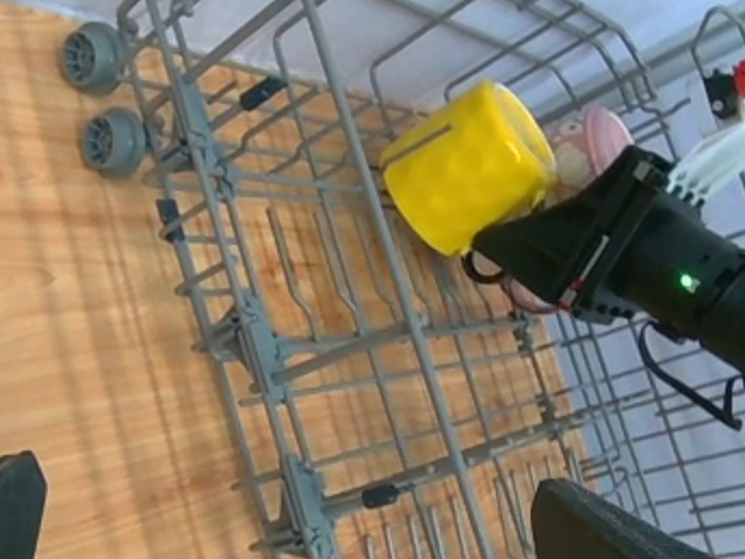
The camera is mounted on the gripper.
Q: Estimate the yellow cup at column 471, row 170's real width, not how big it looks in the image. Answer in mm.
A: 103
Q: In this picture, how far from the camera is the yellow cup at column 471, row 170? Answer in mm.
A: 526
